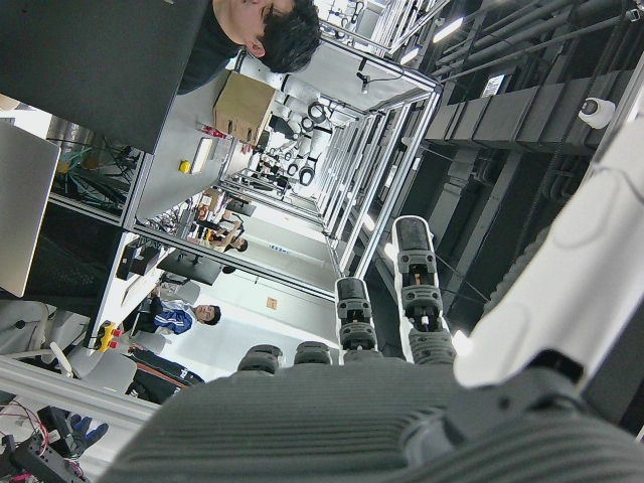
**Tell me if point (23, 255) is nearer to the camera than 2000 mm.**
Yes

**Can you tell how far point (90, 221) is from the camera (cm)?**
235.1 cm

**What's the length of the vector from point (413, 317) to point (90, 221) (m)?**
2.472 m

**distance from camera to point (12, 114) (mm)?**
1009 mm

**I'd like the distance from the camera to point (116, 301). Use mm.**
2547 mm

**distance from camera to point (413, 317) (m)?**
0.203 m

